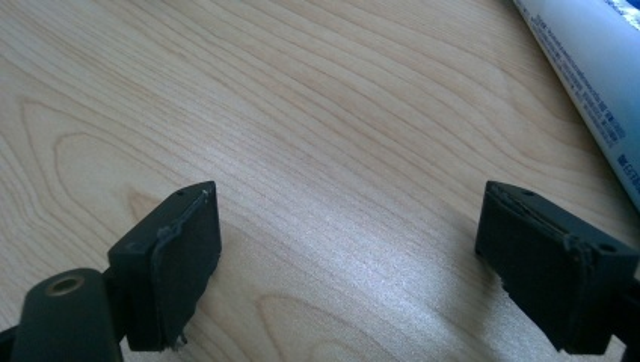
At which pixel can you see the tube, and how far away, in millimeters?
[595, 83], 113 millimeters

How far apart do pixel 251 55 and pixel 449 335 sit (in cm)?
13.1

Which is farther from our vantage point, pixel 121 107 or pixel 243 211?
pixel 121 107

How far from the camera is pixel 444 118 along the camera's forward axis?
0.417 ft

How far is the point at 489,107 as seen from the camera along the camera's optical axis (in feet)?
0.424

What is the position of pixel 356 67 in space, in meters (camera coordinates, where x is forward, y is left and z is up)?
(0.141, -0.017, 0.049)

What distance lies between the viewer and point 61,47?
0.150 metres

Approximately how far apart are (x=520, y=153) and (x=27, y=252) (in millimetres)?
171

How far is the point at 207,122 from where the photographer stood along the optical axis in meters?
0.128

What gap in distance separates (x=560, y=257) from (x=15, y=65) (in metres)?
0.208

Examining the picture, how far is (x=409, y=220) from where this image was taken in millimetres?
107

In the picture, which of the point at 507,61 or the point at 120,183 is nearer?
the point at 120,183

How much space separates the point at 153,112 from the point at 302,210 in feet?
0.244

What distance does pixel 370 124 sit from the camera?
12.6cm

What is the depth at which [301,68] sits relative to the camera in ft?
0.462

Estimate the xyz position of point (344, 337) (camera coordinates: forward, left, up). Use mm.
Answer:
(92, -7, -44)

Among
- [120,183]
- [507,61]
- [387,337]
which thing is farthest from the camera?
[507,61]

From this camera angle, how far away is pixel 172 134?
0.125 meters
